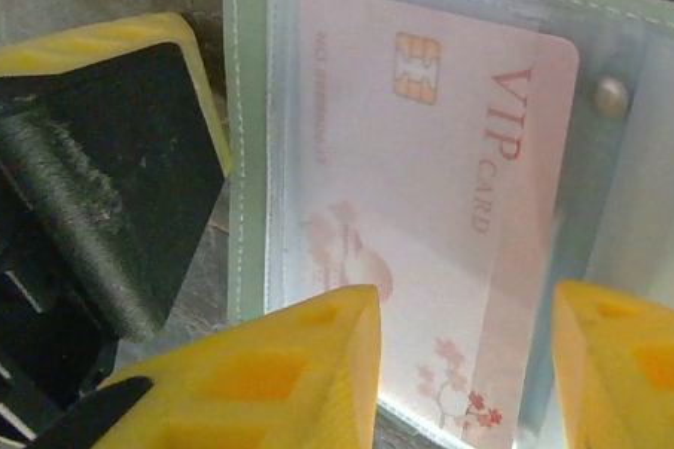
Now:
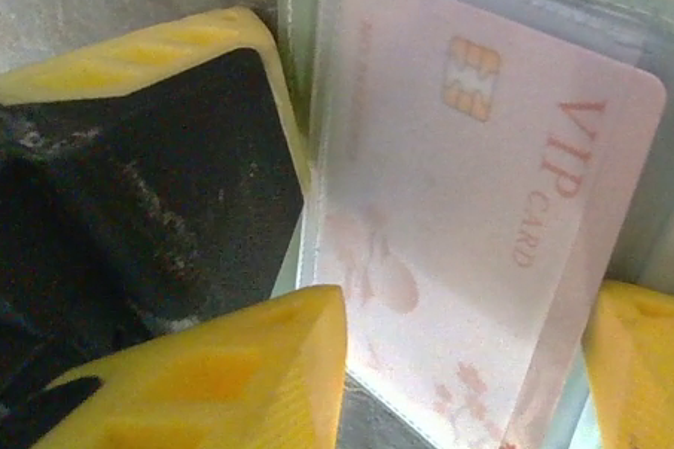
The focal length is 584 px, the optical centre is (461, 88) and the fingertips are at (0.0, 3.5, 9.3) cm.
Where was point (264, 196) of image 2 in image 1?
[183, 168]
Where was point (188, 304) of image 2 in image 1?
[114, 249]
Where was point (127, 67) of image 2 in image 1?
[62, 54]
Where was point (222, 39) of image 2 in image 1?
[149, 35]
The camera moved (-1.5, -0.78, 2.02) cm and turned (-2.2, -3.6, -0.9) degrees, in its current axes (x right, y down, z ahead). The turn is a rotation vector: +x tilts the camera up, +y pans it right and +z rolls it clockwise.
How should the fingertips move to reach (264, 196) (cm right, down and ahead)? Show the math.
Same point in image 1: (183, 168)
Lens distortion: small
Without the rotation = (183, 168) rotated by (2.2, 3.6, 0.9) degrees = (227, 139)
Shift in y = 139 - 196 = -57 px
Pixels from centre = 139 - 88 = 51 px
Depth = (focal length · move down - pixels from centre · move ahead) / shift = (584 · (-0.78) - 51 · 2.02) / (-57) = (-455.52 - 103.02) / (-57) = -558.54 / (-57) = 9.8 cm
Right of the camera = (x - centre x) · depth / focal length = (264 - 461) · 9.8 / 584 = -3.3 cm
Down from the camera = (y - centre y) · depth / focal length = (196 - 88) · 9.8 / 584 = 1.8 cm
From the fingertips = (right, down, depth) - fingertips = (-3.3, 1.8, 9.8) - (0.0, 3.5, 9.3) = (-3.3, -1.7, 0.5) cm
Between the fingers? maybe
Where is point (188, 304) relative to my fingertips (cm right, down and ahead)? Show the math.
Same point in image 1: (114, 249)
Lens distortion: small
Without the rotation = (114, 249) rotated by (2.2, 3.6, 0.9) degrees = (163, 215)
Shift in y = 215 - 304 = -89 px
Pixels from centre = 215 - 88 = 127 px
Depth = (focal length · move down - pixels from centre · move ahead) / shift = (584 · (-0.78) - 127 · 2.02) / (-89) = (-455.52 - 256.54) / (-89) = -712.06 / (-89) = 8.0 cm
Right of the camera = (x - centre x) · depth / focal length = (188 - 461) · 8.0 / 584 = -3.7 cm
Down from the camera = (y - centre y) · depth / focal length = (304 - 88) · 8.0 / 584 = 3.0 cm
From the fingertips = (right, down, depth) - fingertips = (-3.7, 3.0, 8.0) - (0.0, 3.5, 9.3) = (-3.7, -0.5, -1.3) cm
Between the fingers? maybe
